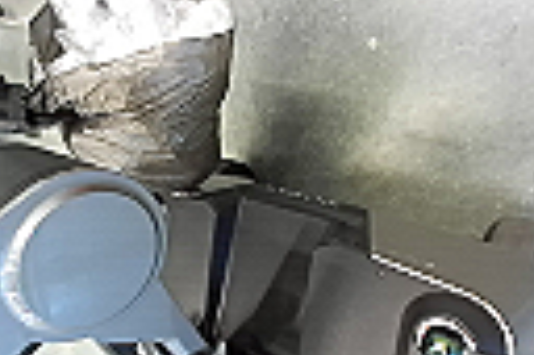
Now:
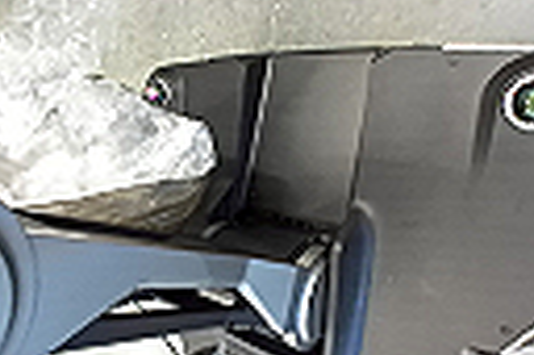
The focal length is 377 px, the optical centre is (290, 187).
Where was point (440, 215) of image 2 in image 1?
out of view
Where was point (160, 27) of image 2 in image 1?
hidden
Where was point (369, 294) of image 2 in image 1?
out of view
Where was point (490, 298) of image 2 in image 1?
out of view
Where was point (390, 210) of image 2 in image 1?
out of view
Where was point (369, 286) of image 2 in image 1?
out of view
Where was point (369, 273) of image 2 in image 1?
out of view
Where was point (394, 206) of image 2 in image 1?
out of view
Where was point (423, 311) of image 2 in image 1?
out of view
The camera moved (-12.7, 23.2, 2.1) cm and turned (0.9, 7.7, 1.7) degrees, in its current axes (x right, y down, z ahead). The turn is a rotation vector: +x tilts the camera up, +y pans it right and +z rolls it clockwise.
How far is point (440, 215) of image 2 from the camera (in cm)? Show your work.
In image 1: out of view, so can't triangulate
Depth ~ 40.7 cm
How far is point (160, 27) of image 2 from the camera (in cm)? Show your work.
In image 1: hidden, so can't triangulate
Depth ~ 97.8 cm
